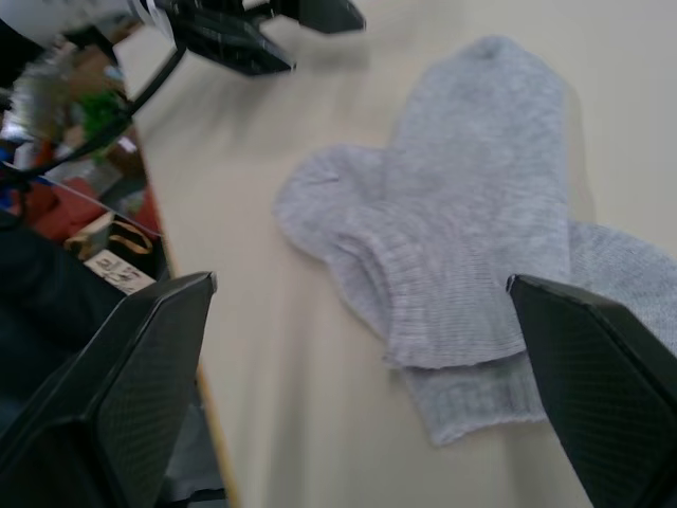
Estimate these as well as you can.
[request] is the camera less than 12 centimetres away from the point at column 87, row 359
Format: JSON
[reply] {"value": true}
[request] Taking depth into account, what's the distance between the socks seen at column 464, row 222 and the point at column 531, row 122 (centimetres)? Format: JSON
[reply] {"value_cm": 6.3}
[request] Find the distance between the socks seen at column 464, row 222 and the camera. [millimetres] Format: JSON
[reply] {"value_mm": 170}
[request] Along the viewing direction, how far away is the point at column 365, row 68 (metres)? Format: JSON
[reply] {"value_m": 0.298}
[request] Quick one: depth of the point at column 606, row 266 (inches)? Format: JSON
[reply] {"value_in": 5.8}
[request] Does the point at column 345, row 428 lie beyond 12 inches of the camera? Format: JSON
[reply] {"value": false}
